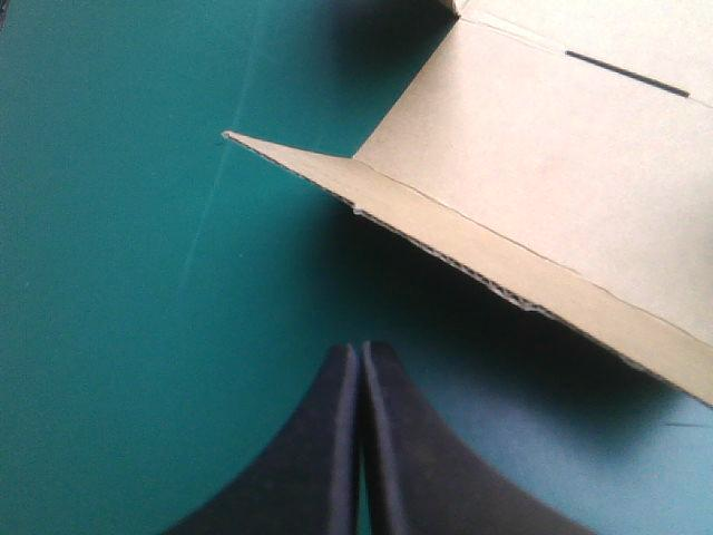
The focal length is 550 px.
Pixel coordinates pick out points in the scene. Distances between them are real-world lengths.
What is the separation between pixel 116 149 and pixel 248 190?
0.090 metres

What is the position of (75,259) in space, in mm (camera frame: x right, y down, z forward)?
(-143, 10, 287)

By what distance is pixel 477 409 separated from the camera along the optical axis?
0.213 m

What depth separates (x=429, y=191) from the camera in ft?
0.836

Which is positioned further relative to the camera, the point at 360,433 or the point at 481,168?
the point at 481,168

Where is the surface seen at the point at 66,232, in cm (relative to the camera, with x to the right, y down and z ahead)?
(-15.1, -0.4, 29.5)

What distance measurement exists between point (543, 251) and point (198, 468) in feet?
0.554

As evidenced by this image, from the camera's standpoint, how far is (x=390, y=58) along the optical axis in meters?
0.294

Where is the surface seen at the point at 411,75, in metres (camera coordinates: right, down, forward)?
(0.031, -0.086, 0.287)

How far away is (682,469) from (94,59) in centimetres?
36.9

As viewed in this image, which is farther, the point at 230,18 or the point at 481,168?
the point at 230,18

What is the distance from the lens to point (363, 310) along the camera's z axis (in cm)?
24.0

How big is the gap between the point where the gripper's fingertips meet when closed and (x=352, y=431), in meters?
0.033

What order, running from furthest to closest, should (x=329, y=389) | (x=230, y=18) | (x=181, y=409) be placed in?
1. (x=230, y=18)
2. (x=181, y=409)
3. (x=329, y=389)

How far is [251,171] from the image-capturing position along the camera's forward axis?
285 mm

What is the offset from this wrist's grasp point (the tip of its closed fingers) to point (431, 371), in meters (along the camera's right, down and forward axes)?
(0.031, 0.022, 0.103)

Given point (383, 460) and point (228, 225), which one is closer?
point (383, 460)

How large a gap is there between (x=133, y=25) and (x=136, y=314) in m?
0.196

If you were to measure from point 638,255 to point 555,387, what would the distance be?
64 mm

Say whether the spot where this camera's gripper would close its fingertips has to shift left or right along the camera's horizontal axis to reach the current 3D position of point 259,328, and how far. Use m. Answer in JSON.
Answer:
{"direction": "left", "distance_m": 0.043}

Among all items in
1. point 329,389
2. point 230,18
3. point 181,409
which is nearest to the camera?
point 329,389

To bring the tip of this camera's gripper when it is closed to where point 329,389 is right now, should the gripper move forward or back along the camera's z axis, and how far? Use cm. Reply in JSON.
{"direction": "back", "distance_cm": 2.6}

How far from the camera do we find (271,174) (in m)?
0.281

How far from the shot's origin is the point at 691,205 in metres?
0.226

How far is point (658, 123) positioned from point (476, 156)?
0.257 feet

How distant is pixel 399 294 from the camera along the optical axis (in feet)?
0.784

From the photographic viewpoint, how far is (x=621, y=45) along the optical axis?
263 millimetres
